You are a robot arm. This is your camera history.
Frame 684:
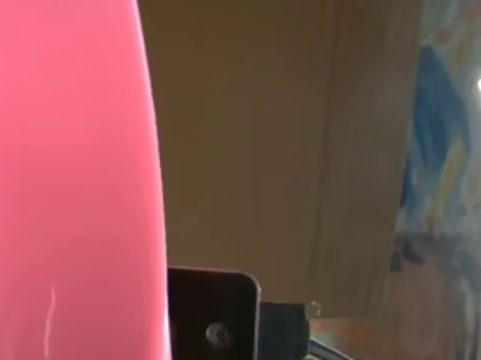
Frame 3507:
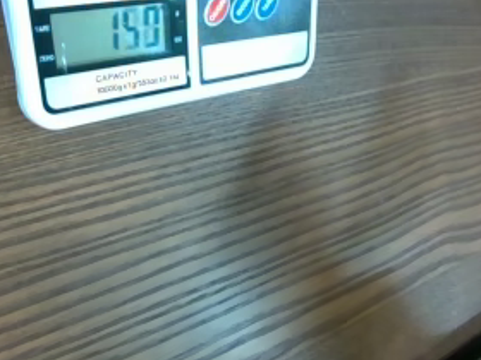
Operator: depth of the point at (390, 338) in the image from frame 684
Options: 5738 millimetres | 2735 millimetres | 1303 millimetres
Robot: 2735 millimetres
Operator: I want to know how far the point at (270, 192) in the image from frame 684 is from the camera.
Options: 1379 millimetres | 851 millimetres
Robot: 851 millimetres
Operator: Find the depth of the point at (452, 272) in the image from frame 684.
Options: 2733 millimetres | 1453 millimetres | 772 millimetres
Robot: 2733 millimetres
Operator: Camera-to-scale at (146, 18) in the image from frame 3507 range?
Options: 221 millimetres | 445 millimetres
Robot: 221 millimetres
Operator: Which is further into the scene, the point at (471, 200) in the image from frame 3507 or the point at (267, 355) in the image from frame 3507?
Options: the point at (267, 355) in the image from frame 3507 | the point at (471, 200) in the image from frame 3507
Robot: the point at (471, 200) in the image from frame 3507
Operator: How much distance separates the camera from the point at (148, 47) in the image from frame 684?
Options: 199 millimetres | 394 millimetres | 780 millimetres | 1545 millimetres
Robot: 780 millimetres
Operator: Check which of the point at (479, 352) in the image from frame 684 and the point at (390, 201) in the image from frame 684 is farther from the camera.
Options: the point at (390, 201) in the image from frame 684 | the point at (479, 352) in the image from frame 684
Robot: the point at (479, 352) in the image from frame 684
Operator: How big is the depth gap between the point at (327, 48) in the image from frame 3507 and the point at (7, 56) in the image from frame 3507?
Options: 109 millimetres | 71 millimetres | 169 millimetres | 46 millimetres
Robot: 109 millimetres
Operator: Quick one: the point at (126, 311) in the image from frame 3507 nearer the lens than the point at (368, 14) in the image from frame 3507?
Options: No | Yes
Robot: Yes
